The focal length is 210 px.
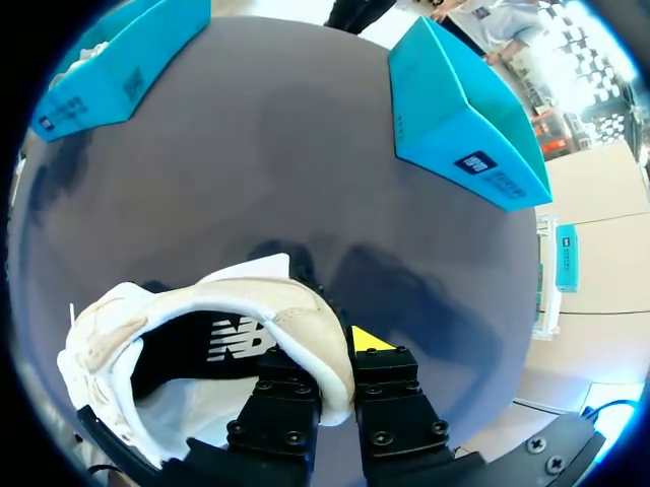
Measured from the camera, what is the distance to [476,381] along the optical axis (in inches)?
13.08

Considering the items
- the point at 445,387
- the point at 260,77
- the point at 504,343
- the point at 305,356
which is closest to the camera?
the point at 305,356

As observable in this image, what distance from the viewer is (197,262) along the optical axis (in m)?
0.19

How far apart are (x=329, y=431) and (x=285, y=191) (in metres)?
0.32

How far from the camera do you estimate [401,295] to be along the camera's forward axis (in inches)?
10.55

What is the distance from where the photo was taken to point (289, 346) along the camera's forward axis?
72mm

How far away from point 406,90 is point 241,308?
35.5 centimetres

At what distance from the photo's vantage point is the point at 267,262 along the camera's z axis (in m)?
0.14

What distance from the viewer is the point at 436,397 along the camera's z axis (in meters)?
0.28

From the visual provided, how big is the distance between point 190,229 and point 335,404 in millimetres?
210

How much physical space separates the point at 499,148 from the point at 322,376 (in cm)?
31.2

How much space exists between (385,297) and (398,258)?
0.05 metres

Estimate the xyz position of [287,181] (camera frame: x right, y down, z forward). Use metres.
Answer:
(-0.058, -0.077, 0.227)

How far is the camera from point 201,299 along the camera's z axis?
0.08 meters

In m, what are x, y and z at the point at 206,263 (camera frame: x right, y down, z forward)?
(-0.136, 0.014, 0.189)

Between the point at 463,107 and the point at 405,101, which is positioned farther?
the point at 405,101

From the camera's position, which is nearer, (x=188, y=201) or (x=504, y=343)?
(x=188, y=201)

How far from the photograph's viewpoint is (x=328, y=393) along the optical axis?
69mm

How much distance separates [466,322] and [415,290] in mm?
148

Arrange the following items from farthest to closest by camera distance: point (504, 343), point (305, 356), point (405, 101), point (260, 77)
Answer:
point (504, 343)
point (405, 101)
point (260, 77)
point (305, 356)

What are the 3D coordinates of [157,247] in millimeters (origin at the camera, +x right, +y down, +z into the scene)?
(-194, -3, 168)

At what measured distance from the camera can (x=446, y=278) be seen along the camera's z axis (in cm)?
30.1
